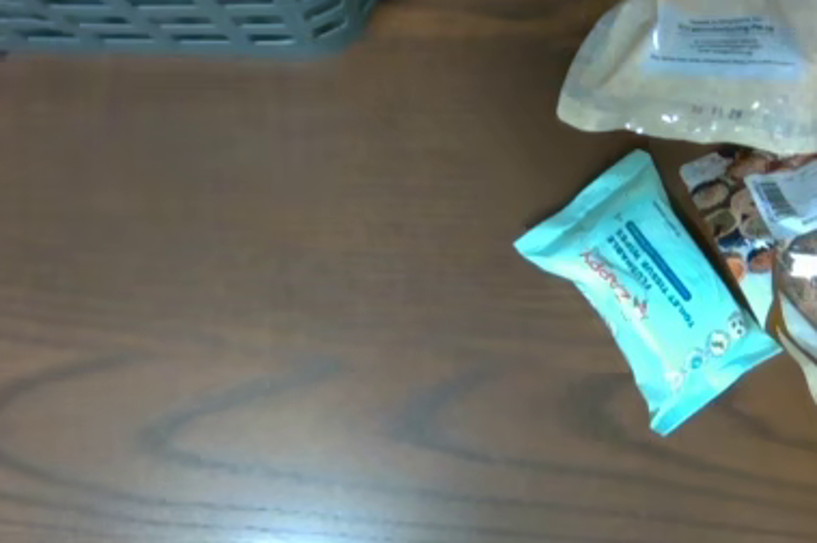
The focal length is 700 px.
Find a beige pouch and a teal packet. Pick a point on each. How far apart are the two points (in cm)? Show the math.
Beige pouch: at (708, 65), depth ≈ 33.4 cm
Teal packet: at (613, 242), depth ≈ 34.9 cm
Offset in the image plane ≈ 9.4 cm
Depth offset = 34.9 - 33.4 = 1.5 cm
Straight-line distance = sqrt(offset in the image plane^2 + depth offset^2) = sqrt(9.4^2 + 1.5^2) = 9.5 cm
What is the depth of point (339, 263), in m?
0.381
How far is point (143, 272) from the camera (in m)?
0.378
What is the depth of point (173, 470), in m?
0.377
